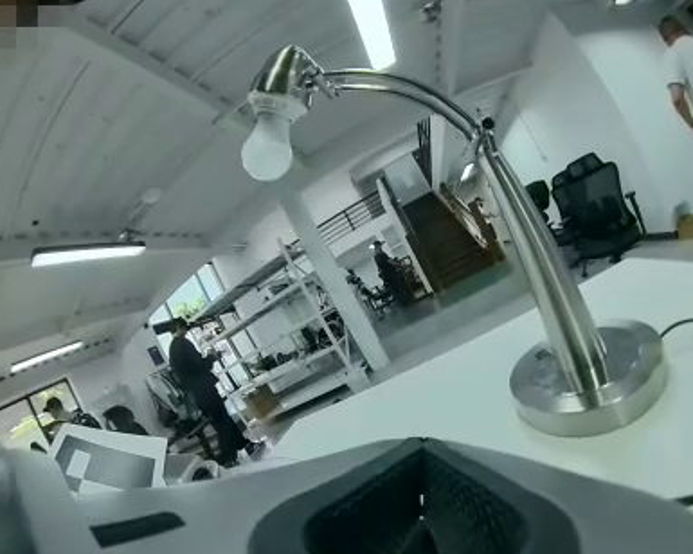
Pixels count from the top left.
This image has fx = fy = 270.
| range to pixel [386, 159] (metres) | 4.73 |
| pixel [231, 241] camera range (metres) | 4.12 |
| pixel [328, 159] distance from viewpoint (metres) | 3.51 |
